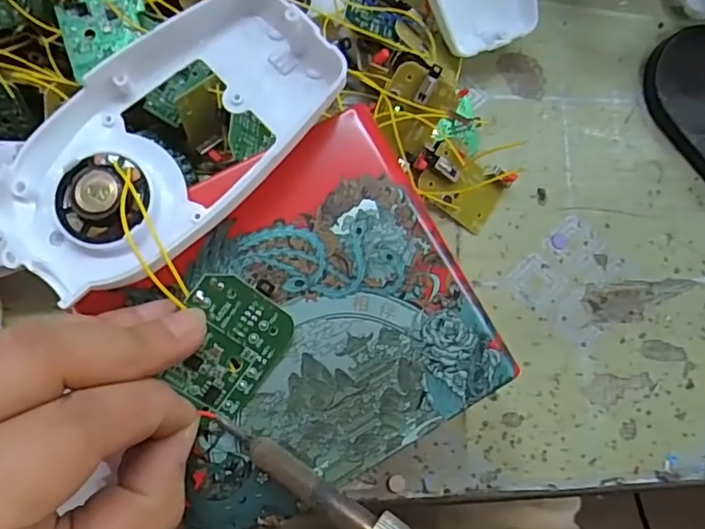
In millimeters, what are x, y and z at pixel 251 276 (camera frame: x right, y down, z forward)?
(-32, 4, 185)

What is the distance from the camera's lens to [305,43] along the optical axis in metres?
0.189

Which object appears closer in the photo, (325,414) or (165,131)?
(325,414)

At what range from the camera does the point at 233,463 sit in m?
0.176

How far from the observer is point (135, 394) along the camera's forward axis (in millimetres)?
142

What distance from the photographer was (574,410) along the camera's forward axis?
0.936 feet

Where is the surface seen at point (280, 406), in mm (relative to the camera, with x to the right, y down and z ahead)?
(-22, 45, 180)

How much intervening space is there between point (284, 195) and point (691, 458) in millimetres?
251

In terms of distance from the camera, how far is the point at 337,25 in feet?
0.905

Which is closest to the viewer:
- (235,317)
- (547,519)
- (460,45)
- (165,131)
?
(235,317)

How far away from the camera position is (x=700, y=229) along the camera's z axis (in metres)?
0.311

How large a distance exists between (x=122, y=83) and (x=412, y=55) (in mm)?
142

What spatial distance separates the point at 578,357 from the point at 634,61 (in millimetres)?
168

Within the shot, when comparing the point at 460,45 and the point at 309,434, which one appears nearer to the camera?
the point at 309,434

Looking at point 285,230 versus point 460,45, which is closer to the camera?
point 285,230

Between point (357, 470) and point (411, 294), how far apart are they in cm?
5.8

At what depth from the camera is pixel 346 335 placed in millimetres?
185

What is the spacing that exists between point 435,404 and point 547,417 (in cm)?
12.6

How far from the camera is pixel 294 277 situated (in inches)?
7.35

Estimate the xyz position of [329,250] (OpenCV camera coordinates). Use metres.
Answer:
(-0.008, -0.005, 0.189)

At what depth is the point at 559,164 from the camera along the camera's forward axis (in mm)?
306

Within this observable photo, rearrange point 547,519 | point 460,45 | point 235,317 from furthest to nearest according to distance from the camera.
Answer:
point 547,519 > point 460,45 > point 235,317

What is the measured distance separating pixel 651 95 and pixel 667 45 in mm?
31
